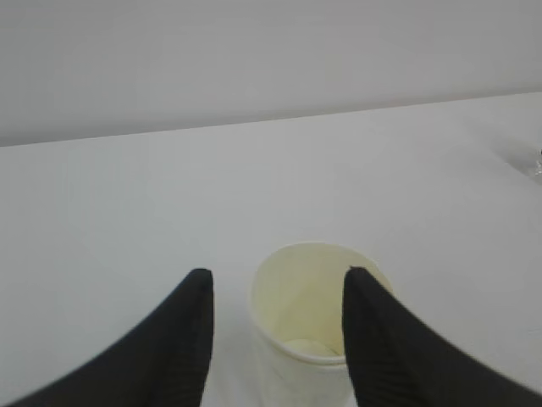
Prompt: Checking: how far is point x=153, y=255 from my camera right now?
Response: The camera is 32.8 centimeters from point x=153, y=255.

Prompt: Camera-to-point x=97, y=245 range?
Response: Looks like 33.5 centimeters.

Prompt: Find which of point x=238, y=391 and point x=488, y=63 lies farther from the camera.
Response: Point x=488, y=63 is the farther one.

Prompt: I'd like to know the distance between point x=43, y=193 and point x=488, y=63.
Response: Just about 59.5 centimeters.

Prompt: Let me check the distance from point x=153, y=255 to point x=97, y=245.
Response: approx 4.7 centimeters

